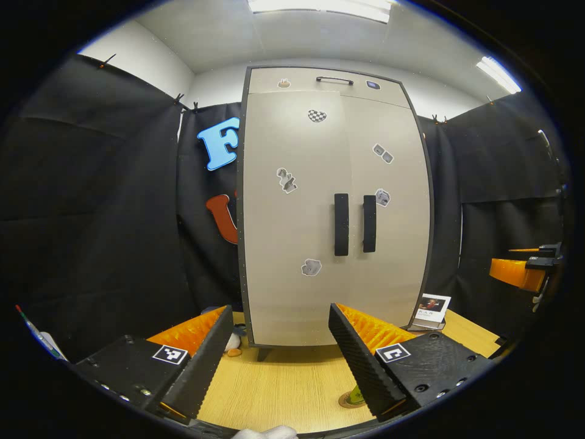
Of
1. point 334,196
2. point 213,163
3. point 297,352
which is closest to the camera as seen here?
point 334,196

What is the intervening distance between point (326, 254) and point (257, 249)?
160mm

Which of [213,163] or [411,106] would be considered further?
[213,163]

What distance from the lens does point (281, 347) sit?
451 mm

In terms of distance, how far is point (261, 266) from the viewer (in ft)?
1.456

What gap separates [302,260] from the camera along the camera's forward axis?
17.38 inches

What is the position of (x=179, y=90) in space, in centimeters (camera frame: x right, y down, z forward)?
(-93.2, -124.5, 109.6)

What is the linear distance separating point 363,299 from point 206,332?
0.463 m

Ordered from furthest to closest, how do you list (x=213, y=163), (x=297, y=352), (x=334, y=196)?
(x=213, y=163) > (x=297, y=352) > (x=334, y=196)

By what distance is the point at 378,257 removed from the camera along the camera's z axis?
17.69 inches

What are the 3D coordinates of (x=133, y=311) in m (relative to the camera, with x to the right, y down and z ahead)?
(-0.730, 0.483, 0.584)

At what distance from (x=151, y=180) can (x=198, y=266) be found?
62.9 cm

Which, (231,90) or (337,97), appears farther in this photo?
(231,90)

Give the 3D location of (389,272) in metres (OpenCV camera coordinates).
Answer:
(0.255, 0.154, 0.454)

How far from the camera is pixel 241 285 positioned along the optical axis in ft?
1.477

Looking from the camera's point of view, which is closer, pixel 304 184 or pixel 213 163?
pixel 304 184

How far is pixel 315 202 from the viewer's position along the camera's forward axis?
17.10 inches

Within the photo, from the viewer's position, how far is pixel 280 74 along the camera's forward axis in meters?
0.425

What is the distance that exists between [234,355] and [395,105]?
1086mm

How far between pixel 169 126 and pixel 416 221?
122.1 centimetres

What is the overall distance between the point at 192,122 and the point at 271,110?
2.828 feet

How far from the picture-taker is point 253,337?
453 mm

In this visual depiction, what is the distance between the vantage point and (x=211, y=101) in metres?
1.116
